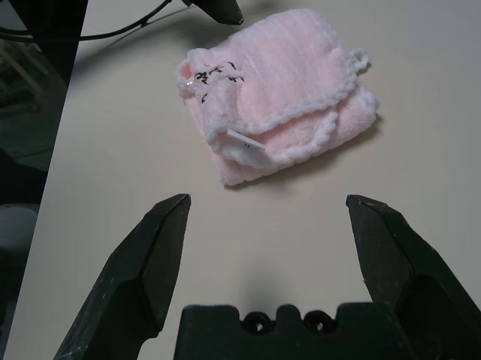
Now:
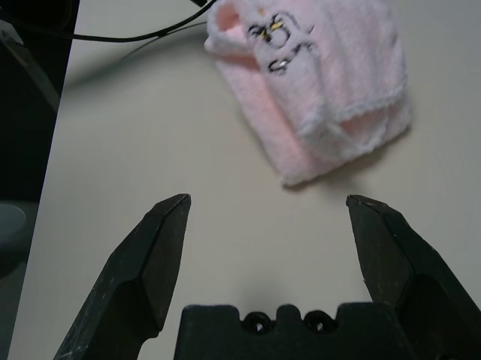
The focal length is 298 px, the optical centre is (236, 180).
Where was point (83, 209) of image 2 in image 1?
[83, 208]
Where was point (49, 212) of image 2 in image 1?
[50, 212]
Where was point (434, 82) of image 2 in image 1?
[457, 61]
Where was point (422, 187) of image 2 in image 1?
[444, 175]
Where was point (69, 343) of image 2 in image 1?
on the gripper
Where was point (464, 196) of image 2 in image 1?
out of view
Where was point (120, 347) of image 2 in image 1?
on the gripper
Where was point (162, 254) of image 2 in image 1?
on the gripper
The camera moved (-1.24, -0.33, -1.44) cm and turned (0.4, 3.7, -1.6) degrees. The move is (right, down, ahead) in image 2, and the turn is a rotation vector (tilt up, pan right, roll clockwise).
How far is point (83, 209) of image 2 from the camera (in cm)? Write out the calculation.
Match in image 1: (83, 208)
Lens distortion: small
Corrected for the turn = (83, 208) rotated by (-0.4, -3.7, 1.6) degrees = (57, 206)
Shift in x = 57 − 83 = -26 px
Pixels from centre = 57 − 236 = -179 px
Depth = (focal length × move right − pixels from centre × move ahead) / shift = (298 × (-1.24) − (-179) × (-1.44)) / (-26) = (-369.52 − 257.76) / (-26) = -627.28 / (-26) = 24.1 cm
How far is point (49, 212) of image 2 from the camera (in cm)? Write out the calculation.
Match in image 1: (50, 212)
Lens distortion: small
Corrected for the turn = (50, 212) rotated by (-0.4, -3.7, 1.6) degrees = (21, 210)
Shift in x = 21 − 49 = -28 px
Pixels from centre = 21 − 236 = -215 px
Depth = (focal length × move right − pixels from centre × move ahead) / shift = (298 × (-1.24) − (-215) × (-1.44)) / (-28) = (-369.52 − 309.6) / (-28) = -679.12 / (-28) = 24.3 cm
